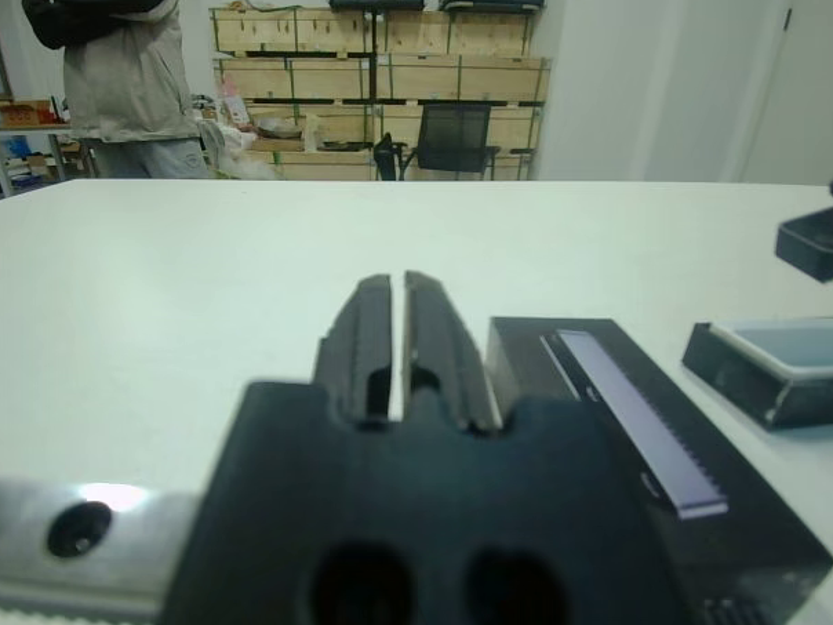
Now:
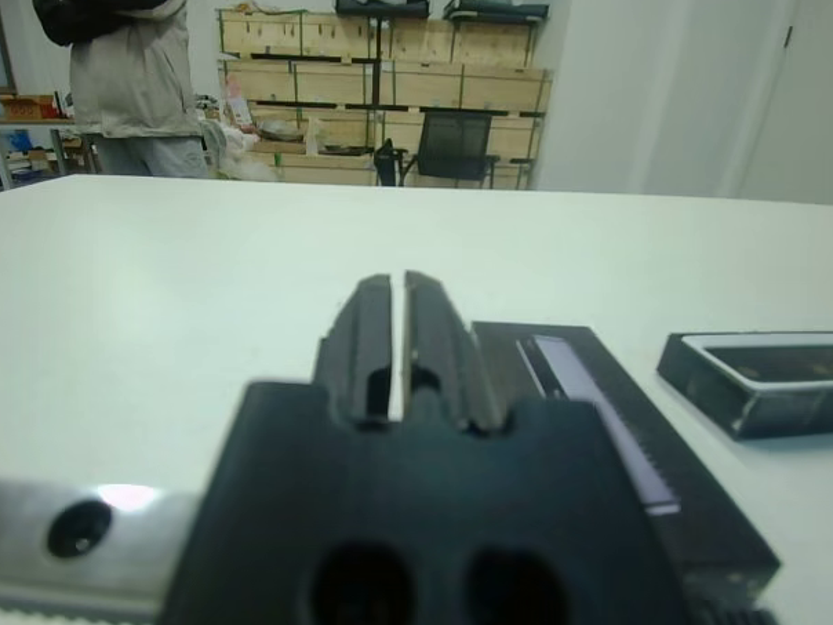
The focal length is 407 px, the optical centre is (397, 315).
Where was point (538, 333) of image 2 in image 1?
[561, 327]
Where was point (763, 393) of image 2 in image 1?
[796, 382]
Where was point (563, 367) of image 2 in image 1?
[590, 361]
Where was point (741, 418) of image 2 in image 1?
[774, 408]
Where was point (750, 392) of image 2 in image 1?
[783, 381]
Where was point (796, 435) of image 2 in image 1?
[830, 424]
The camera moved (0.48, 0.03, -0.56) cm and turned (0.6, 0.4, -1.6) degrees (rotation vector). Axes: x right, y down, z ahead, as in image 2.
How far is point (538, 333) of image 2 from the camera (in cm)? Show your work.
In image 1: (561, 327)
Lens distortion: small
Without the rotation = (561, 327) rotated by (-0.6, -0.4, 1.6) degrees = (557, 336)
Parallax in x = 557 - 538 = 19 px
Pixels from centre = 557 - 397 = 160 px
Depth = (focal length * move right - pixels from centre * move ahead) / parallax = (407 * 0.48 - 160 * (-0.56)) / 19 = (195.36 - (-89.6)) / 19 = 284.96 / 19 = 15.0 cm
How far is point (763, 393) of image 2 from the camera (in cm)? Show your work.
In image 1: (796, 382)
Lens distortion: too large to triangulate
Estimated depth ~ 12.9 cm
